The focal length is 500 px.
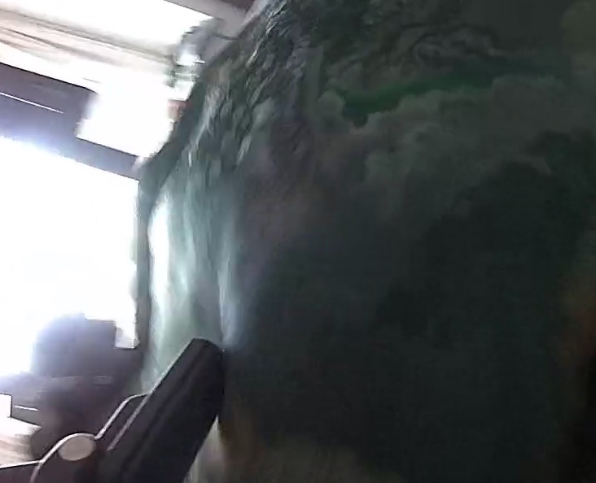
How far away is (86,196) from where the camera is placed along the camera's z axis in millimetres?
2554

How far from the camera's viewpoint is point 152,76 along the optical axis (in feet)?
7.920

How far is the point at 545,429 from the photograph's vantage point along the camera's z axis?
0.264ft

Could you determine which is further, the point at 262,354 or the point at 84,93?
the point at 84,93

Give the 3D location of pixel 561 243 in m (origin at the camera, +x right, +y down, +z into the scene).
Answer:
(0.049, 0.001, 0.083)

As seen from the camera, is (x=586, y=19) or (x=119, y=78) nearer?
(x=586, y=19)

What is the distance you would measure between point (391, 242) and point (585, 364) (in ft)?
0.150

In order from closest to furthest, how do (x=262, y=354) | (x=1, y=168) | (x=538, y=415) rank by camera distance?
(x=538, y=415) < (x=262, y=354) < (x=1, y=168)

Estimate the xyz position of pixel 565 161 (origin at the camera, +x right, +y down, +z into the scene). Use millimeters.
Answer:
(50, -15, 83)

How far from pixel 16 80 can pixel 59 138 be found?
435 millimetres

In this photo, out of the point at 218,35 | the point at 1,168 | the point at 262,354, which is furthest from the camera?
the point at 1,168

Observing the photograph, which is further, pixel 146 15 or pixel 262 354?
pixel 146 15

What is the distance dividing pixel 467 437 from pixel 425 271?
33mm

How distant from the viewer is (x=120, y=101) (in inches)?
100.24

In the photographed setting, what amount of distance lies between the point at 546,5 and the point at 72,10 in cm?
261.3

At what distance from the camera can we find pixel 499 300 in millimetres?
85

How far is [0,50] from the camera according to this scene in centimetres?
224.8

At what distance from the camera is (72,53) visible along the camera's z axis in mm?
2328

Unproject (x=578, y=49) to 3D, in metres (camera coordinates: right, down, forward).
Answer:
(0.056, -0.040, 0.085)

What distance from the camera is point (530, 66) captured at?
86mm

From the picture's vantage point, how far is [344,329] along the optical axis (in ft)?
0.310

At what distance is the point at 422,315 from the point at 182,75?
7.143 feet

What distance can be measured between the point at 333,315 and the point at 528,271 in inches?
1.49
